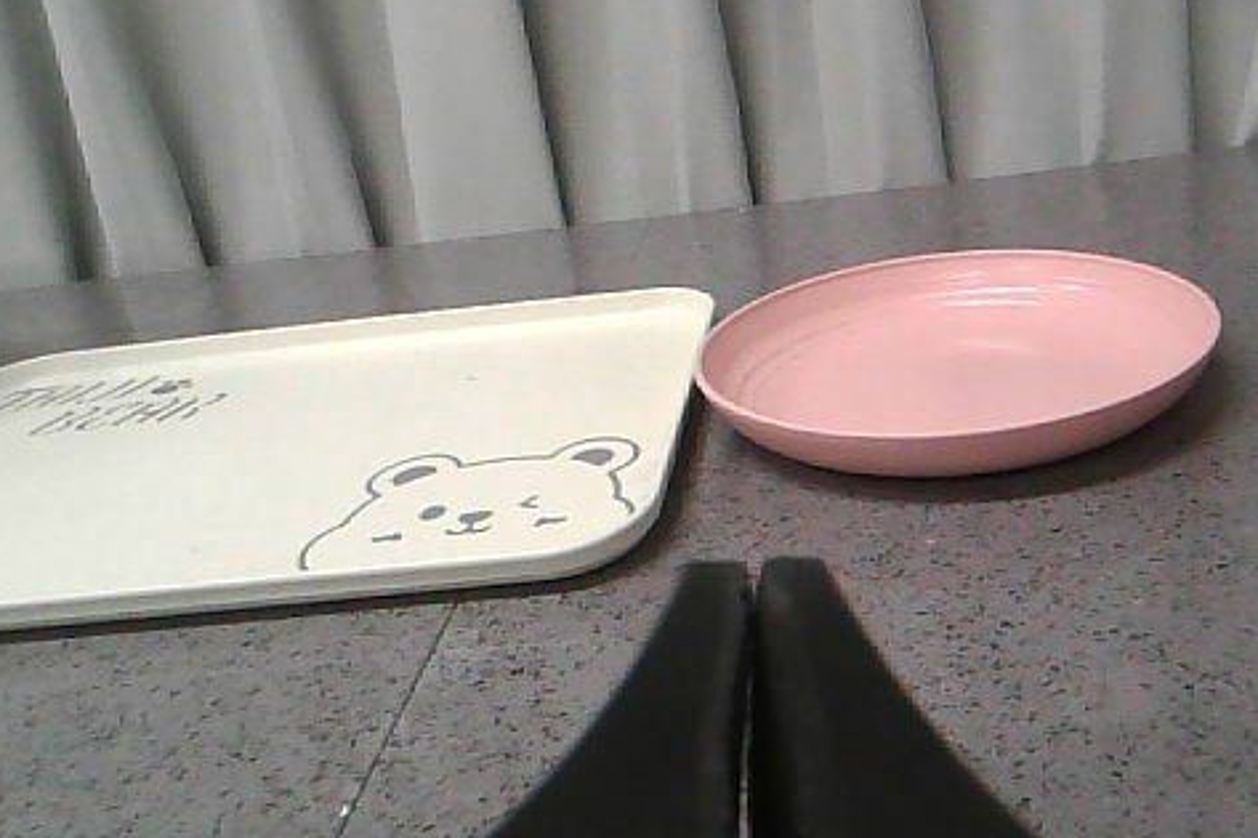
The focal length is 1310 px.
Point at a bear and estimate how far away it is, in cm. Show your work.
Position in the image: (440, 504)
Edge pixels: (345, 518), (620, 489)
Size in the image = √((620 − 345)² + (518 − 489)²) = 277 px
True size ≈ 10.0 cm
Depth = focal length × true size ÷ size in the image = 1310 × 10.0 ÷ 277 = 47.3 cm
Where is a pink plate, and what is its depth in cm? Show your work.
Position in the image: (958, 363)
Edge pixels: (700, 363), (1203, 363)
Size in the image = 1203 − 700 = 503 px
True size ≈ 18.8 cm
Depth = focal length × true size ÷ size in the image = 1310 × 18.8 ÷ 503 = 49.0 cm
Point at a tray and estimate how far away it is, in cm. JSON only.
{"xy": [469, 448], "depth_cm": 52.1}
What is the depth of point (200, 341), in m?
0.680
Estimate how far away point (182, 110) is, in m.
0.888
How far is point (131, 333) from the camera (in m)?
0.765
